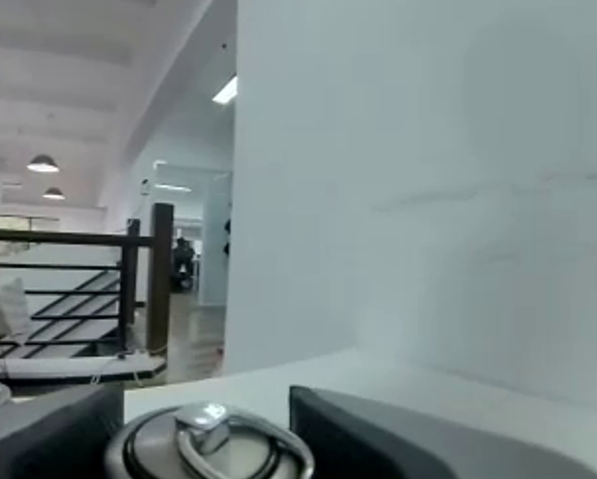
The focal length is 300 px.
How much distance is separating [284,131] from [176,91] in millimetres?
1664

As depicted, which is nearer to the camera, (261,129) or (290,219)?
(290,219)

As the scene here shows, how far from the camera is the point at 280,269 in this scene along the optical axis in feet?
2.707

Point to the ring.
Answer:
(237, 458)

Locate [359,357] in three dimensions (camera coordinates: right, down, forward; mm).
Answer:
(117, 212, 537)

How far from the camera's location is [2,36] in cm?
197.7

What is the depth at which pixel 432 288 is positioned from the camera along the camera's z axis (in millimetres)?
511

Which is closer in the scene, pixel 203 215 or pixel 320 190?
pixel 320 190

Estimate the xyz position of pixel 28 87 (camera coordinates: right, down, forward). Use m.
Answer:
(-3.857, -2.409, 2.956)

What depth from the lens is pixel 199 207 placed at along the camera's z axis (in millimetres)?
4855

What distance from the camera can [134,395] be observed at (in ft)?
1.010

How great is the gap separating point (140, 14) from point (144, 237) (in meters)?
2.773

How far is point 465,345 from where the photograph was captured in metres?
0.455

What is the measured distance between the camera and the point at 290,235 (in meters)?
0.805

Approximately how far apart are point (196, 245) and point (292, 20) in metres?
4.492

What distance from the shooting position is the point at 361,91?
64.4 centimetres

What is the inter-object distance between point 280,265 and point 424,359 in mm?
442

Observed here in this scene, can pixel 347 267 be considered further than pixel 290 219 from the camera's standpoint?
No
